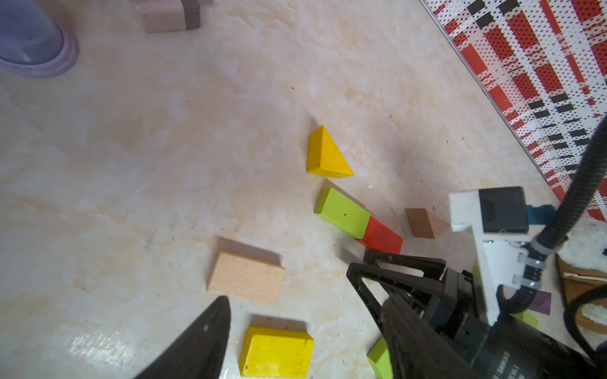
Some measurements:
Could you tell me how far to the left or right the yellow brick seen at x=277, y=351 is from the fingers in metres? -> Left 0.025 m.
What is the vertical displacement of the yellow brick seen at x=277, y=351 from the gripper axis in the gripper's frame in metres? -> Down 0.111 m.
How far should I advance the hand so its fingertips are level with the yellow brick seen at x=277, y=351 in metres? -> 0.041 m.
